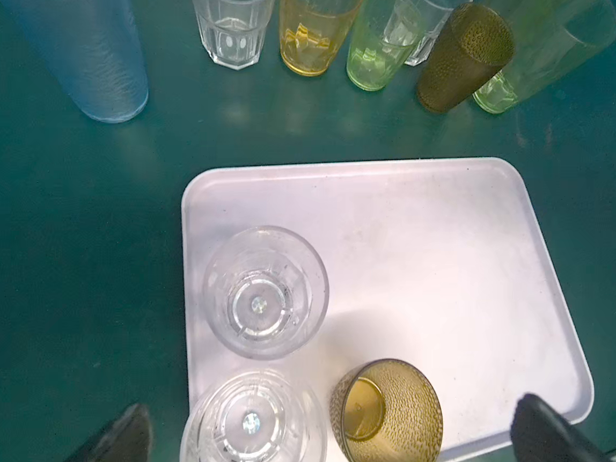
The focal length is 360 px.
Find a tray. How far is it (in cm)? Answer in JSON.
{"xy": [424, 234], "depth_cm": 38.0}
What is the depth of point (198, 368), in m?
0.29
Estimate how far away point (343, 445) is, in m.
0.24
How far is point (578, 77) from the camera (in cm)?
53.5
